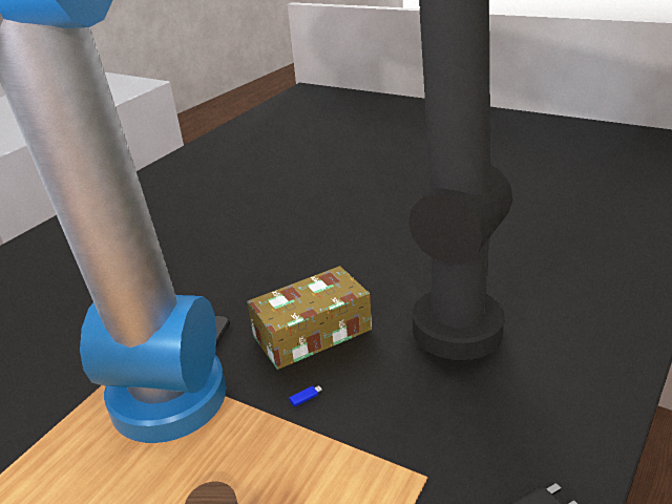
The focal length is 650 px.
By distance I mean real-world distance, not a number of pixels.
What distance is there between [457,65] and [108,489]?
0.55m

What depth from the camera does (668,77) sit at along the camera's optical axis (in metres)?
1.26

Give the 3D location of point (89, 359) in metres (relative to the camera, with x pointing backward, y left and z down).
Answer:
(-0.675, 0.262, 0.114)

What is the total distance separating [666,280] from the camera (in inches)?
35.20

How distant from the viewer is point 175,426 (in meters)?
0.70

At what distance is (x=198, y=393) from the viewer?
721 millimetres

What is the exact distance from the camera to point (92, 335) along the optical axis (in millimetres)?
672

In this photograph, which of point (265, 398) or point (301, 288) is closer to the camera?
point (265, 398)

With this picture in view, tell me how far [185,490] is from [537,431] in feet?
1.22

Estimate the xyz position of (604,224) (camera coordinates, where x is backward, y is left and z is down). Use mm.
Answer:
(-1026, -418, -43)

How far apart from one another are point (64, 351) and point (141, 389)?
0.22m

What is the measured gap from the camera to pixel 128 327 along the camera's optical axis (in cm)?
64.6

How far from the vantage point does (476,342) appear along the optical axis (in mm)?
772

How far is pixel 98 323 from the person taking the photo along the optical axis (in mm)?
676

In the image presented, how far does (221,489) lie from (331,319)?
0.29 metres

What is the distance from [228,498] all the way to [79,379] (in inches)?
13.57

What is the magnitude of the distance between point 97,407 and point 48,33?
0.46 m

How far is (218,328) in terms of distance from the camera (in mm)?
863

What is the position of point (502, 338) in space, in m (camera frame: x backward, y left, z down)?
(-0.811, -0.206, 0.108)
